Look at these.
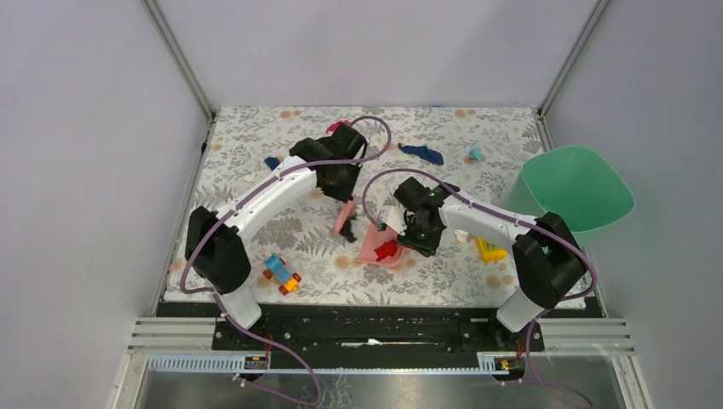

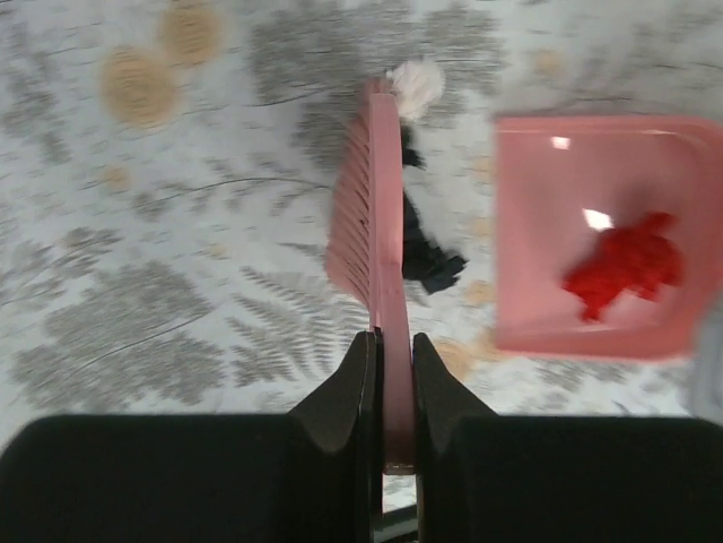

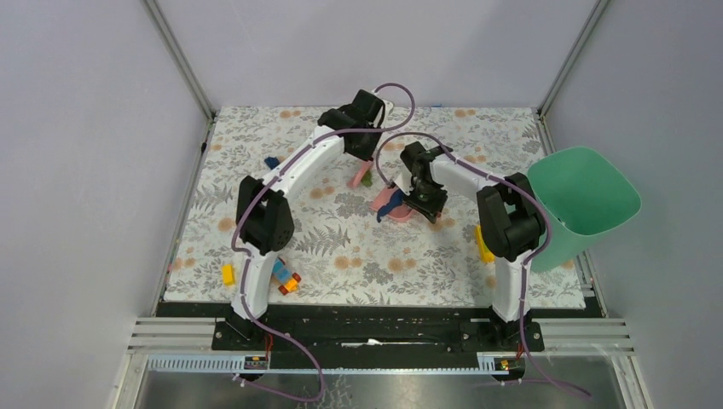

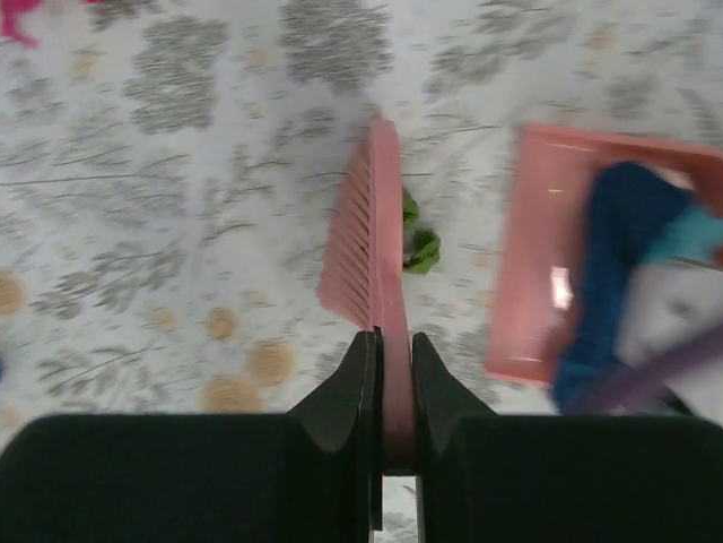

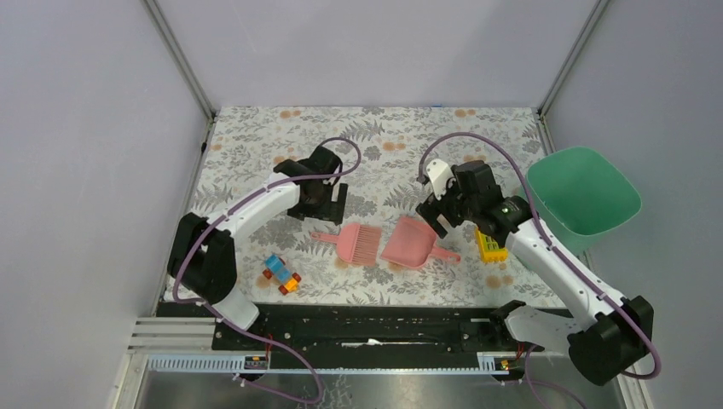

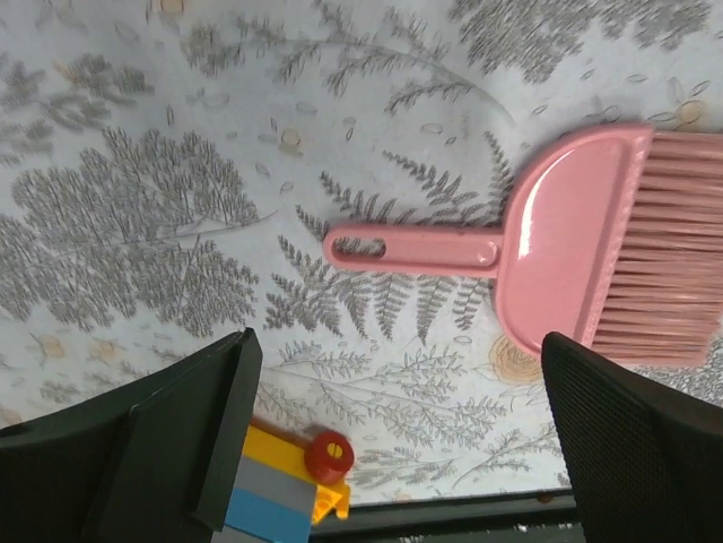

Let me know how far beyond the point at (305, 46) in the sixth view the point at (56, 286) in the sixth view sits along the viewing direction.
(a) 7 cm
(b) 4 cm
a
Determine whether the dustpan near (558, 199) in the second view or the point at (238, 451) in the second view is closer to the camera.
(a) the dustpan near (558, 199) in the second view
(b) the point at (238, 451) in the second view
b
